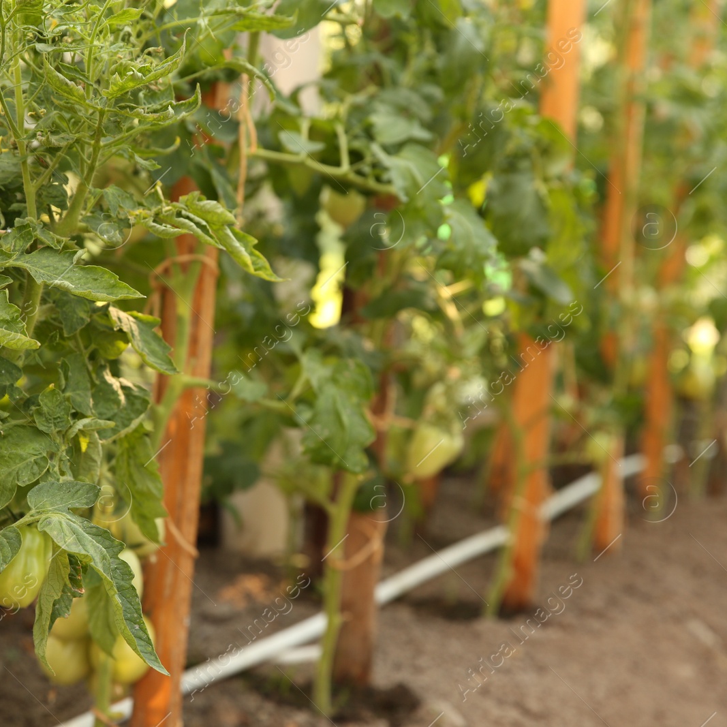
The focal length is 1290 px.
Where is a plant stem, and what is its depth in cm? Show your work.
Pixel: (332, 590)
Edge pixels: (321, 712), (343, 472)
Span in pixels = sqrt((343 - 321)^2 + (712 - 472)^2) = 241 px
Real span: about 27.9 cm
Distance = focal length * real span / span in pixels = 1290 * 27.9 / 241 = 149.3 cm
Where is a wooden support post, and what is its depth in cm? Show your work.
Pixel: (365, 552)
Edge pixels: (349, 683), (385, 255)
Span in pixels = sqrt((385 - 349)^2 + (683 - 255)^2) = 430 px
Real span: about 52.1 cm
Distance = focal length * real span / span in pixels = 1290 * 52.1 / 430 = 156.3 cm
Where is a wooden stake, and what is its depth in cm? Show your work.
Pixel: (529, 472)
Edge pixels: (520, 610), (535, 343)
Span in pixels = sqrt((535 - 520)^2 + (610 - 343)^2) = 267 px
Real span: about 39.9 cm
Distance = focal length * real span / span in pixels = 1290 * 39.9 / 267 = 192.8 cm
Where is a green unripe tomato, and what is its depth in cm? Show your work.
Pixel: (23, 571)
Edge pixels: (3, 606), (43, 533)
Span in pixels = sqrt((43 - 3)^2 + (606 - 533)^2) = 83 px
Real span: about 6.1 cm
Distance = focal length * real span / span in pixels = 1290 * 6.1 / 83 = 94.8 cm
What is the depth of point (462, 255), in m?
1.228
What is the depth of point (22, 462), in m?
0.912
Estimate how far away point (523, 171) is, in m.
1.445
